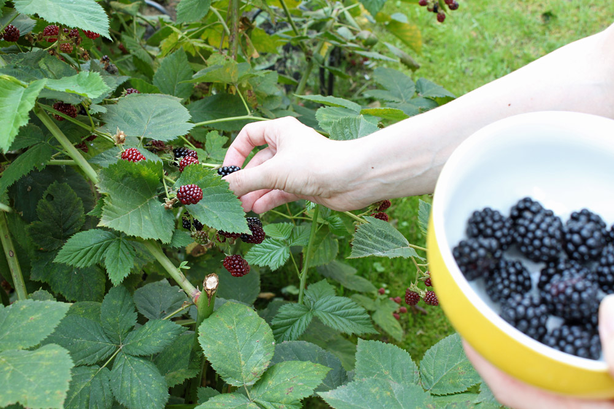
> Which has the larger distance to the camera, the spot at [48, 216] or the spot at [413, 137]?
the spot at [48, 216]
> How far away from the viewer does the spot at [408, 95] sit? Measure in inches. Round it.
34 inches
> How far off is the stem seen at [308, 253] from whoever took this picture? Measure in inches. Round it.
25 inches
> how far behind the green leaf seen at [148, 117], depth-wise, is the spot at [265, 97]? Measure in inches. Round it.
10 inches
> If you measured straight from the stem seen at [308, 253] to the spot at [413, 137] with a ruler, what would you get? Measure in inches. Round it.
7 inches
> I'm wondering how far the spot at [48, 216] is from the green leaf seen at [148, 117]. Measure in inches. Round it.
5 inches
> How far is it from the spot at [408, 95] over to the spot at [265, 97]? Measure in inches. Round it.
8 inches
